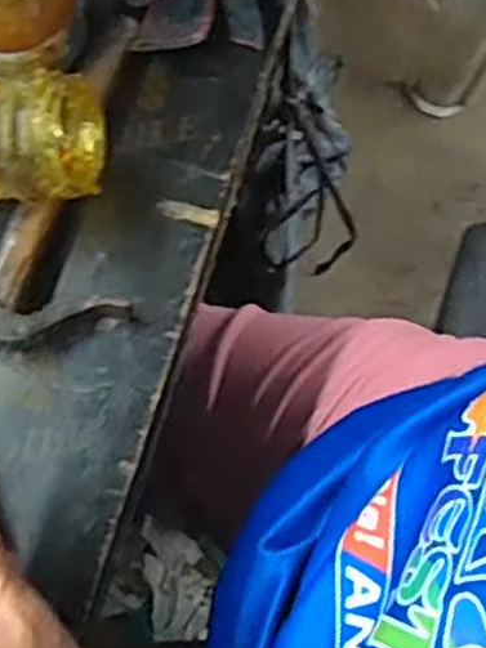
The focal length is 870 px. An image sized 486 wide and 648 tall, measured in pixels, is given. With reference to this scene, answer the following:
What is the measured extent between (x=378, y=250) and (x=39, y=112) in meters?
0.874

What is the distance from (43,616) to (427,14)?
1042mm

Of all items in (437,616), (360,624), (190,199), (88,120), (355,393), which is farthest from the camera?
(355,393)

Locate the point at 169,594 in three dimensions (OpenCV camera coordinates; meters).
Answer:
(-0.092, 0.334, 1.087)

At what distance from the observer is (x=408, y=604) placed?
0.284 m

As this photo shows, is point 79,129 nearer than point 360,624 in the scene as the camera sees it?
No

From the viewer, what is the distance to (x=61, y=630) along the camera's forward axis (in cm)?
31.3

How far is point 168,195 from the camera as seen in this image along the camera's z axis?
439 mm

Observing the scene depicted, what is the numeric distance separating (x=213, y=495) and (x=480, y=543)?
38.8cm

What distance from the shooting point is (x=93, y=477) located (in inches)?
15.78

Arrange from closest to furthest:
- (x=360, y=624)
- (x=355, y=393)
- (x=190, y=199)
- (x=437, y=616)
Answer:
(x=437, y=616) → (x=360, y=624) → (x=190, y=199) → (x=355, y=393)

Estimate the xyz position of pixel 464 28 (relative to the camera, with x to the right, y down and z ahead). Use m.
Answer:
(0.293, -0.392, 1.156)

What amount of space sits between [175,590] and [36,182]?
0.815 meters

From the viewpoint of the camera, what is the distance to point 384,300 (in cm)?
117.6

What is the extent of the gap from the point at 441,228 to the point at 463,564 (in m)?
0.991

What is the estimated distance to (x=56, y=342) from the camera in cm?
42.0

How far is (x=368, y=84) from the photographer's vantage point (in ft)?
4.162

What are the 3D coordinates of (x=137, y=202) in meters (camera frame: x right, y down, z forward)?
(-0.054, -0.062, 0.436)

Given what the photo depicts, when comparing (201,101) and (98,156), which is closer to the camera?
(98,156)

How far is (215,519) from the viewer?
0.645 metres

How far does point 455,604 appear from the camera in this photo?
0.880ft

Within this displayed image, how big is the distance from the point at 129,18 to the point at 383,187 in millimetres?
818

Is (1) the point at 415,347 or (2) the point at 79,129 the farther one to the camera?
(1) the point at 415,347
